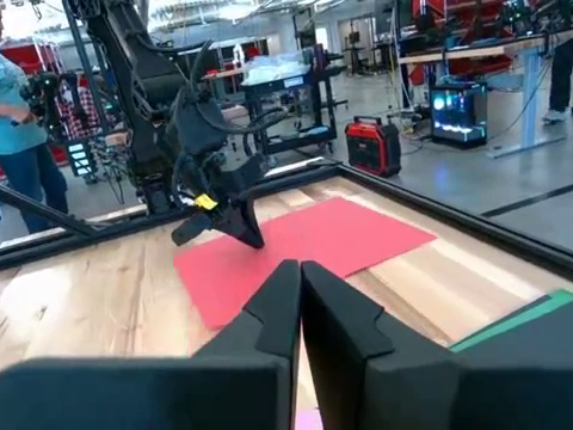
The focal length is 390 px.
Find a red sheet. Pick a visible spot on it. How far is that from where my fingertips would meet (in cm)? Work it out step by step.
Where the fingertips would meet: at (305, 280), depth ≈ 10.9 cm
Red sheet: at (336, 233), depth ≈ 55.3 cm
Ahead = object depth - fingertip depth = 55.3 - 10.9 = 44.4 cm
Right of the fingertips ≈ 8.7 cm
Down from the fingertips ≈ 0.8 cm
Total distance = √(ahead² + right² + down²) = √(44.4² + 8.7² + 0.8²) = 45.3 cm
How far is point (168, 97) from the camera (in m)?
0.49
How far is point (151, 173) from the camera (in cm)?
69.7
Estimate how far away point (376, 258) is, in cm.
46.9
